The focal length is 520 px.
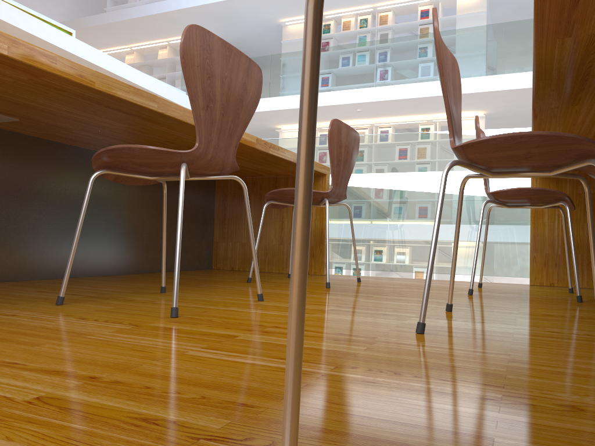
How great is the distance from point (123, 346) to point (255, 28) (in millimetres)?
10086

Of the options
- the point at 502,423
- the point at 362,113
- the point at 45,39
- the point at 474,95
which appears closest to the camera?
the point at 502,423

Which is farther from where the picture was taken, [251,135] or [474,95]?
[474,95]

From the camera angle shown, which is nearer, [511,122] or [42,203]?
[42,203]

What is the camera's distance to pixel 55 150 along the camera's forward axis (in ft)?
6.83

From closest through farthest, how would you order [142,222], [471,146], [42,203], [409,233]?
[471,146]
[42,203]
[142,222]
[409,233]

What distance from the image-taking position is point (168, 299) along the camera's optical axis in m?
1.49

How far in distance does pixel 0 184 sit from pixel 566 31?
1.84 m

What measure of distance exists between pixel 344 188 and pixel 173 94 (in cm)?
670

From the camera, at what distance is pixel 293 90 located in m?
8.44

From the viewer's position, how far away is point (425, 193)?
110 inches

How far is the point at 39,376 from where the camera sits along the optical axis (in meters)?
0.64

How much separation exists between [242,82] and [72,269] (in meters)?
1.24

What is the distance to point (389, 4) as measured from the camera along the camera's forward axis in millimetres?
8813

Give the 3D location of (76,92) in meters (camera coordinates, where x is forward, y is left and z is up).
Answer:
(1.36, 0.58, 0.35)

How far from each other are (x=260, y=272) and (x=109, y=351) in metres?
2.14

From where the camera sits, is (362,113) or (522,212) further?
(362,113)

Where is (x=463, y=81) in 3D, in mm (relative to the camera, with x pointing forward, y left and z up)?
(7225, -2334, 1984)

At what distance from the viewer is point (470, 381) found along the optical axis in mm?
683

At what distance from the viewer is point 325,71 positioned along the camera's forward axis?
324 inches

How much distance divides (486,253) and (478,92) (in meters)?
5.11

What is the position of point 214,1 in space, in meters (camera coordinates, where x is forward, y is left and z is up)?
(9.03, 1.45, 3.89)

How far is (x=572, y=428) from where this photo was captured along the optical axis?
0.51 m
